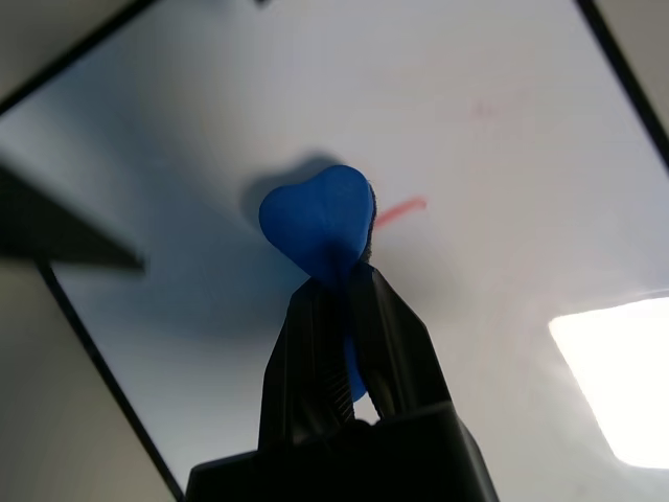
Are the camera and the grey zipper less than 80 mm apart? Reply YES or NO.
I can't see the grey zipper here.
Is there an eraser in this image? Reply YES or NO.
YES
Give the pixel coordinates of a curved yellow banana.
This image doesn't seem to have a curved yellow banana in it.
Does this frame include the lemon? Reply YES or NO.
NO
